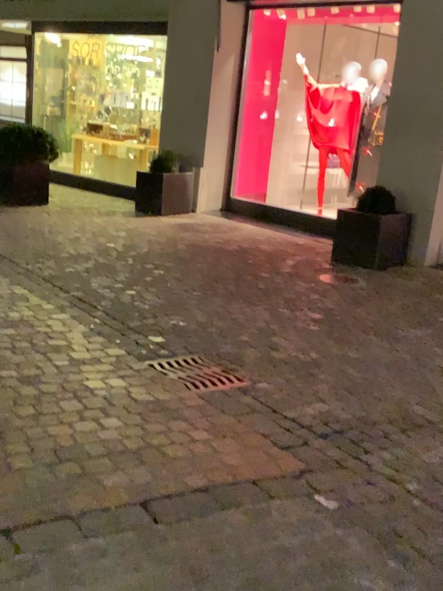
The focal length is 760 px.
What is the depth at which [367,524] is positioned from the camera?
105 inches

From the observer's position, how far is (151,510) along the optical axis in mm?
2576

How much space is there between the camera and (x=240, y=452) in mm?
3133

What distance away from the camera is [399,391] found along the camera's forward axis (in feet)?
13.3

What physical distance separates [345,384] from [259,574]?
194 centimetres

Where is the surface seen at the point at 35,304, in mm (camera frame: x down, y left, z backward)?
(64, 1213, -4924)

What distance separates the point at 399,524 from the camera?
269 cm

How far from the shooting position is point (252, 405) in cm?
368

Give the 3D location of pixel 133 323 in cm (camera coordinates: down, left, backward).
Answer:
(18, 56, -484)

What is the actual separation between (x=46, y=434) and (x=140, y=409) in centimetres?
53

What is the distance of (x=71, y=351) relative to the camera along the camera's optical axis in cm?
414

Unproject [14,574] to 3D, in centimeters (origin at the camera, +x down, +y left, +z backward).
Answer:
(79, 58, -213)

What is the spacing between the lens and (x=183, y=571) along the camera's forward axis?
2.25 m

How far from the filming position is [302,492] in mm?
2844
